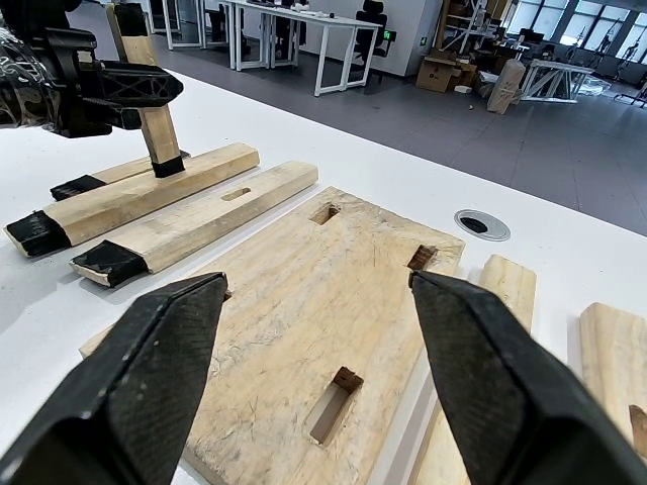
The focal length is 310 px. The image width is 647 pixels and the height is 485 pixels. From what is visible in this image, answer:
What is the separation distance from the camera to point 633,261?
0.331m

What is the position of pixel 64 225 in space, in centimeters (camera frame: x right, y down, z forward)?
(-17.8, -2.5, 21.3)

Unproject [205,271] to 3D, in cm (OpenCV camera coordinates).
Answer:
(-7.4, 0.6, 19.6)

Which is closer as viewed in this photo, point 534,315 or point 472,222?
point 534,315

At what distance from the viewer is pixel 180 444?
71 millimetres

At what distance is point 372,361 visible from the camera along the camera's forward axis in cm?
16.3

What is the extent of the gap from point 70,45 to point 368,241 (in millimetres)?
232

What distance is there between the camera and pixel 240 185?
297 mm

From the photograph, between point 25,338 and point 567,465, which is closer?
point 567,465

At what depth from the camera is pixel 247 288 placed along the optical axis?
0.189 meters

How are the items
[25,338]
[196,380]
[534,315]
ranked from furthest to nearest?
[534,315], [25,338], [196,380]

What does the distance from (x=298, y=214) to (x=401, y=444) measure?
180 mm

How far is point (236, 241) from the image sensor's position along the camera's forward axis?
0.261 meters

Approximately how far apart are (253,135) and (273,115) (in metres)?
0.106

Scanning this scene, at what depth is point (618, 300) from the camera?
27.5 cm

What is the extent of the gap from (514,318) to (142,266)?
219 millimetres

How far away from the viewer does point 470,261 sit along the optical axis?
0.289m

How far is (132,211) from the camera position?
25.0 cm

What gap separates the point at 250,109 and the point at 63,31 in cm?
37.3

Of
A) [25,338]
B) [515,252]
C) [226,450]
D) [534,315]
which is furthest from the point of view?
[515,252]

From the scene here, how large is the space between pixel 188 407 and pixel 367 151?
1.480 ft

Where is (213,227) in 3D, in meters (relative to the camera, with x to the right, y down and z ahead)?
(-0.087, -0.027, 0.249)

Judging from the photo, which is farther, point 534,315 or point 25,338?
point 534,315
